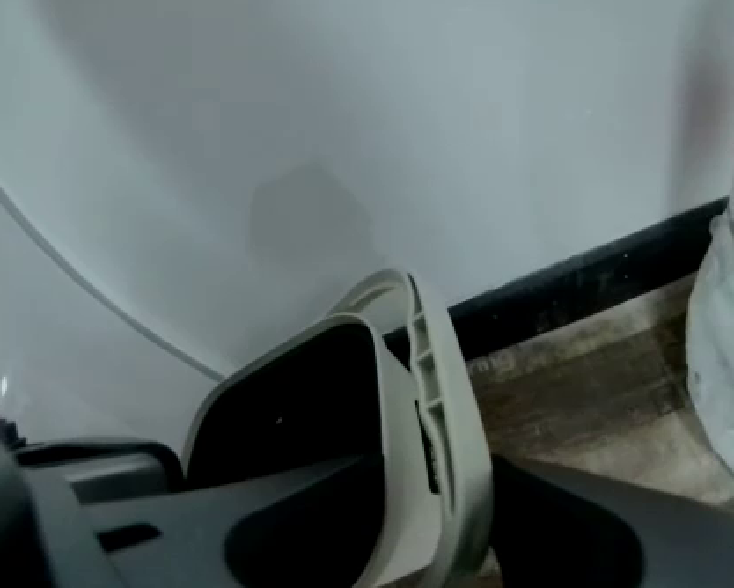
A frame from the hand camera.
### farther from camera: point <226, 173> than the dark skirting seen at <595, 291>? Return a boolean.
false

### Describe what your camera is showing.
A pale, hollow plastic object with a dark interior sits between two gripper fingers, in front of a whitish wall with a dark strip along its base and a brown, wood-look floor.

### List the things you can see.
Gripper fingers, a pale plastic object with a loop-like part, a whitish wall, a dark strip along its base, a brown patterned floor and something whitish at the right edge.

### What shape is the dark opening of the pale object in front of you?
Roughly rectangular with rounded corners

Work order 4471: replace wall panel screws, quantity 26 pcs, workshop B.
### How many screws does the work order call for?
The work order calls for 26 pcs.

